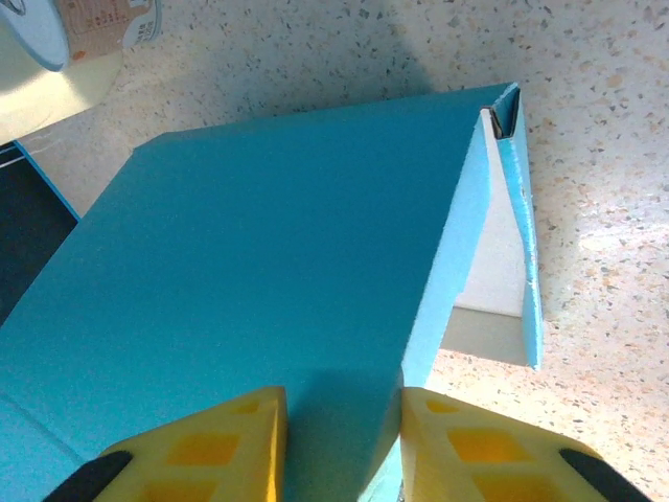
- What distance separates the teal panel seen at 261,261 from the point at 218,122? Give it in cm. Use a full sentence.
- The vector from the teal panel seen at 261,261 to the point at 218,122 has a length of 18.2 cm.
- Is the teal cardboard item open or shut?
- Open
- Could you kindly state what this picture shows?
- The picture shows a yellow two-fingered gripper at a teal cardboard box or lid on a speckled surface, with parts of other objects at the left.
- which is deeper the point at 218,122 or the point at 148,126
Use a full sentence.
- Out of the point at 218,122 and the point at 148,126, the one further from the camera is the point at 148,126.
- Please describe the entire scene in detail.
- A teal cardboard box flap or lid with a pale interior extends across a speckled, terrazzo-like surface, with two yellow gripper fingers at the bottom edge of the view. A pale cylindrical object with a printed label is partly visible at the upper left. Below it, a dark item with a blue edge enters from the left side.
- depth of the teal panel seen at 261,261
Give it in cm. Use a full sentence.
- The range from the camera to the teal panel seen at 261,261 is 12.8 cm.
